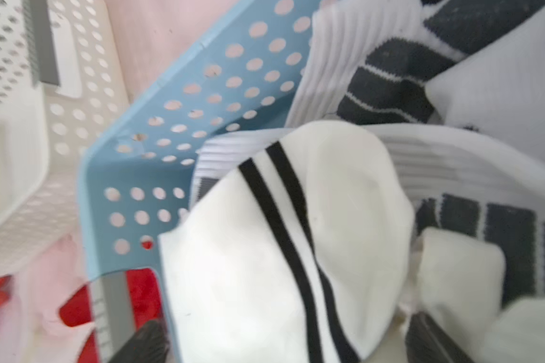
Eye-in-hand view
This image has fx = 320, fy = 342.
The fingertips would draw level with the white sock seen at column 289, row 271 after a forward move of 2.1 cm.
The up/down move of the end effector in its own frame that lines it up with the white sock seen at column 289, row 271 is 0.3 cm up.
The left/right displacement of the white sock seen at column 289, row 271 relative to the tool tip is 0.2 cm right.
